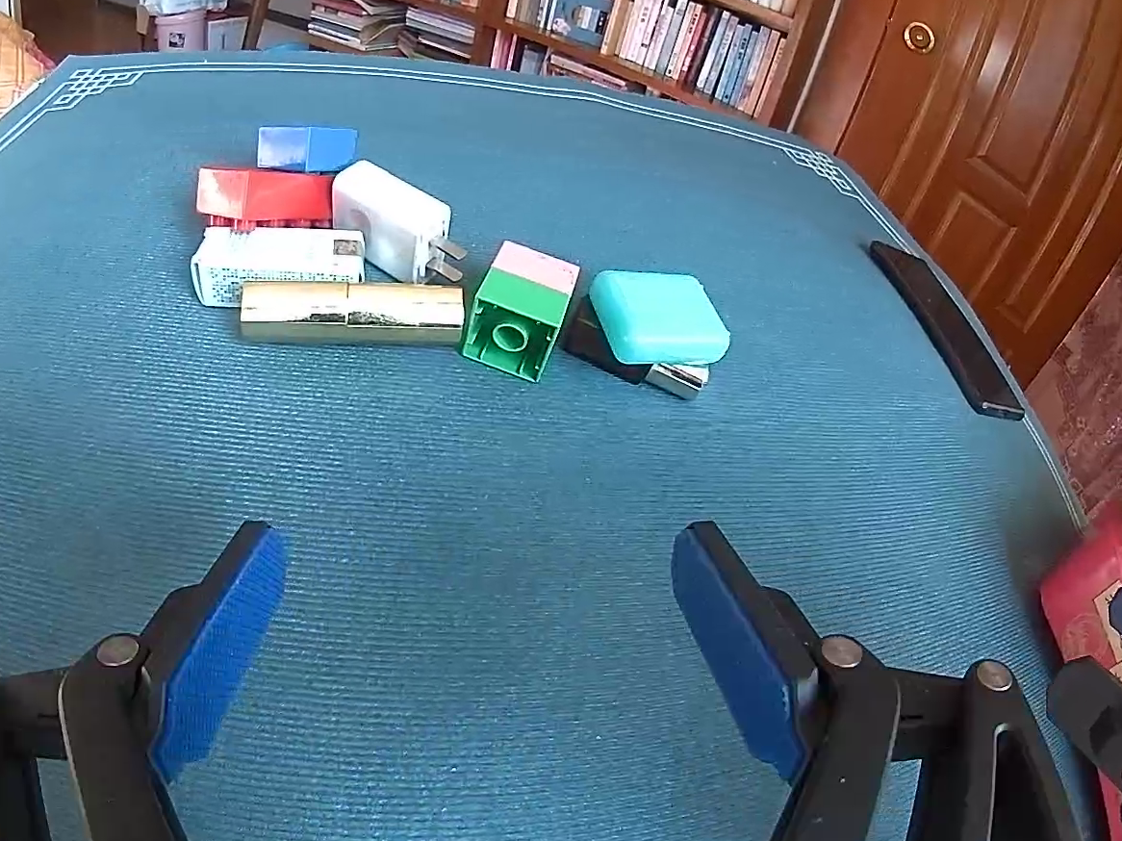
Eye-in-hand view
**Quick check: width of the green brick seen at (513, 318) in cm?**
~3.3 cm

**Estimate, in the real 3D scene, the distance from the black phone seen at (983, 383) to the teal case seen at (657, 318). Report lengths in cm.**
~27.5 cm

